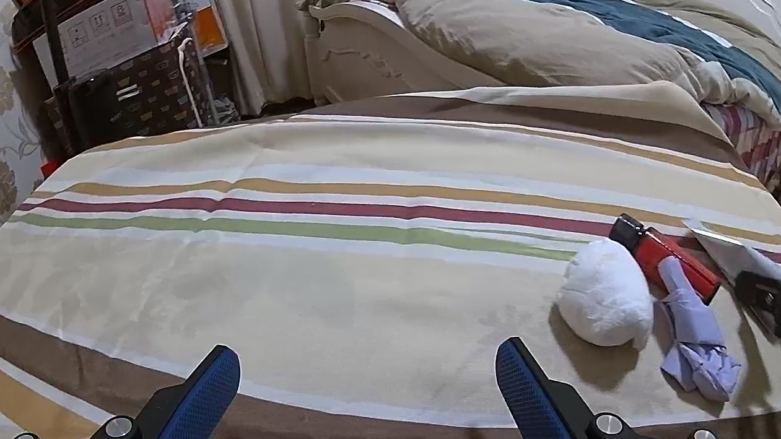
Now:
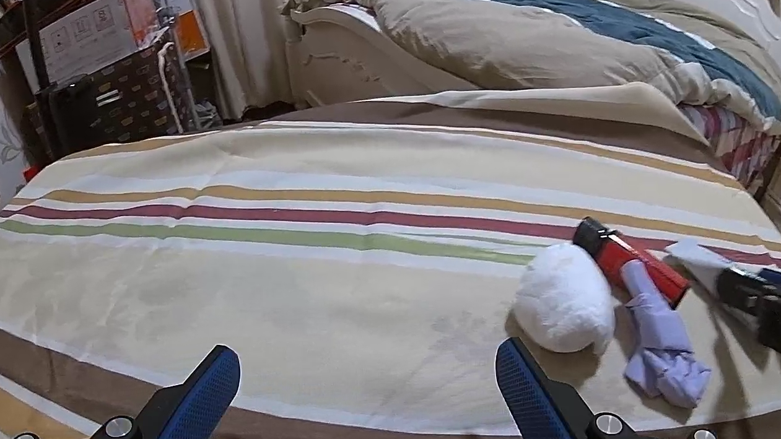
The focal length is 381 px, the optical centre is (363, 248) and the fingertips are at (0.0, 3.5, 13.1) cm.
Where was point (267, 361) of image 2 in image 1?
[313, 357]
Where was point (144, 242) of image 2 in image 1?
[176, 235]
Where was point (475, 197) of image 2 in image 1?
[514, 193]
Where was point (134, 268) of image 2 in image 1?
[167, 262]
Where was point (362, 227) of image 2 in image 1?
[403, 221]
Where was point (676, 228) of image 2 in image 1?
[704, 226]
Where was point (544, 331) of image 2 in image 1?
[589, 324]
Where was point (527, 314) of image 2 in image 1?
[572, 309]
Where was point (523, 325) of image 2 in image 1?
[567, 320]
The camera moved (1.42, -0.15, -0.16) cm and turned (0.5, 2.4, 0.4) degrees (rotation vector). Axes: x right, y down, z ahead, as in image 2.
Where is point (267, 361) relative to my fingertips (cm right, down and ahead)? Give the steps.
In image 1: (313, 357)
Lens distortion: too large to triangulate
Depth ≈ 15.2 cm
Right of the camera ≈ -4.1 cm
Down from the camera ≈ 4.8 cm
From the fingertips = (right, down, depth) - fingertips = (-4.1, 4.8, 15.2) - (0.0, 3.5, 13.1) = (-4.1, 1.3, 2.1) cm
Between the fingers? no
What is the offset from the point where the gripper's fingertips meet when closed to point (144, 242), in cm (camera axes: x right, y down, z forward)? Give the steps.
In image 1: (176, 235)
Lens distortion: too large to triangulate
Depth ≈ 21.3 cm
Right of the camera ≈ -13.9 cm
Down from the camera ≈ -0.4 cm
From the fingertips = (right, down, depth) - fingertips = (-13.9, -0.4, 21.3) - (0.0, 3.5, 13.1) = (-13.9, -3.9, 8.2) cm
Between the fingers? no
